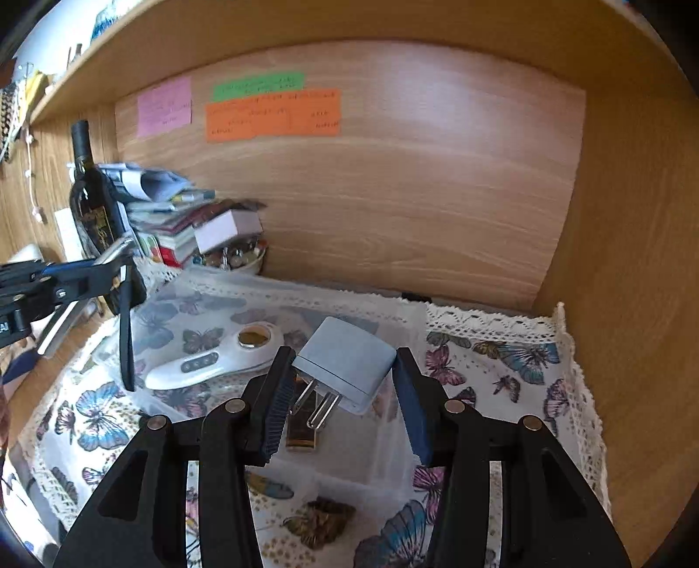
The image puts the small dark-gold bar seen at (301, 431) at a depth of 19 cm.
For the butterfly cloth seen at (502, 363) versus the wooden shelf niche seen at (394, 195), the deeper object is the wooden shelf niche.
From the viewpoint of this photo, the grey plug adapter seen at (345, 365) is 11 cm away.
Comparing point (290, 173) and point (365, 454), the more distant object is point (290, 173).
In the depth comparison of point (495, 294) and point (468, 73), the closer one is point (468, 73).
